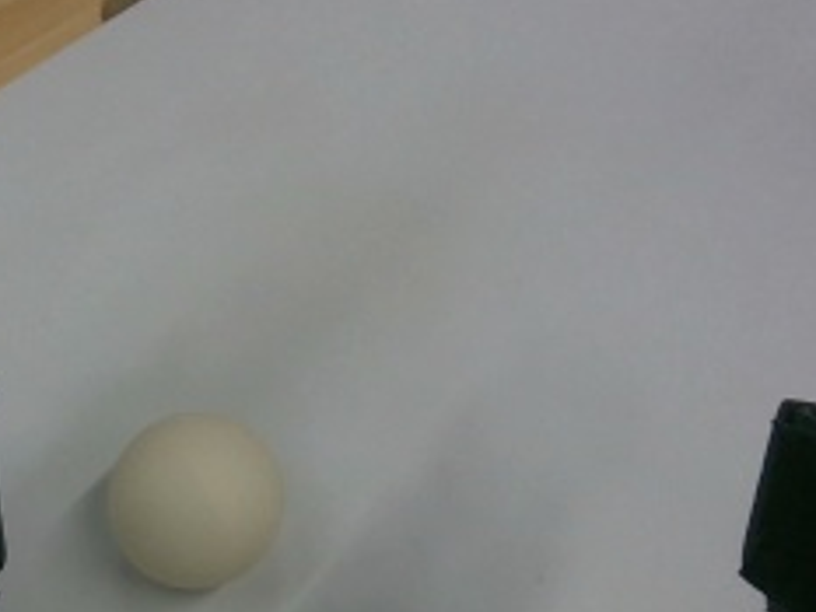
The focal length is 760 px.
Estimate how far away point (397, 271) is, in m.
0.239
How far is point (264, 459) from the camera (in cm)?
17.1
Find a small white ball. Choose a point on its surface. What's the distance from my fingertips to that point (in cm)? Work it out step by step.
Where the fingertips would meet: at (365, 446), depth ≈ 11.4 cm
Small white ball: at (194, 494), depth ≈ 16.1 cm
Forward = object depth − fingertip depth = 16.1 − 11.4 = 4.7 cm
Right of the fingertips ≈ -3.2 cm
Down from the fingertips ≈ 1.3 cm
Straight-line distance = √(forward² + right² + down²) = √(4.7² + (-3.2)² + 1.3²) = 5.8 cm
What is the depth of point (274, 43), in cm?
29.3
